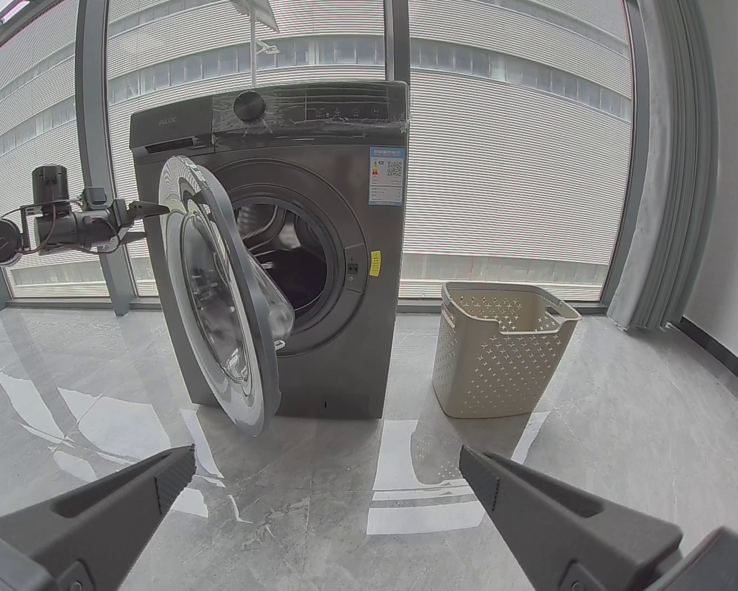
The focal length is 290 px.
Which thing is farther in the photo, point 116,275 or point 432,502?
point 116,275

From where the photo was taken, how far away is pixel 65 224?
1.031ft

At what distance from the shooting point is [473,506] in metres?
0.56

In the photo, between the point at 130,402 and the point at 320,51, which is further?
the point at 320,51

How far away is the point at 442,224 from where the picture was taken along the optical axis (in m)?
1.36

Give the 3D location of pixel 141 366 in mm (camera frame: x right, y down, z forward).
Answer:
(-887, 278, 890)

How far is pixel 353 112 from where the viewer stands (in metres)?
0.47

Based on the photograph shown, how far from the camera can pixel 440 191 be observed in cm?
129.3

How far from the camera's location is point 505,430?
2.573ft

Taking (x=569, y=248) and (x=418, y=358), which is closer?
(x=418, y=358)

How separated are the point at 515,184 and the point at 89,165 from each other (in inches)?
81.63

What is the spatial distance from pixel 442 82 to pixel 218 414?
1.53m

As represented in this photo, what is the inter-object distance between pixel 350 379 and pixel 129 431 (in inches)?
27.13

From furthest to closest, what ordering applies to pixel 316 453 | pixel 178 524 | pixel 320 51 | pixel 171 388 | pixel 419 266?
1. pixel 419 266
2. pixel 320 51
3. pixel 171 388
4. pixel 316 453
5. pixel 178 524

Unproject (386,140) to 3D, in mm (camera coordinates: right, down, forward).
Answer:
(38, -288, 503)

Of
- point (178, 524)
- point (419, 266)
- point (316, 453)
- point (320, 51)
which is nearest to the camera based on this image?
point (178, 524)

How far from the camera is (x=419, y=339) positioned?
1239mm

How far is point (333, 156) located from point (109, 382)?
1.10 m

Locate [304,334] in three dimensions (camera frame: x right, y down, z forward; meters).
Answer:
(-0.151, 0.093, 0.664)

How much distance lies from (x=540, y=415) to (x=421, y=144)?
114.6 cm

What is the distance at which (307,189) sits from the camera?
53.4 cm

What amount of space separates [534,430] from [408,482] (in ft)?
1.46

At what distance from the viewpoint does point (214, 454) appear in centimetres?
62.1
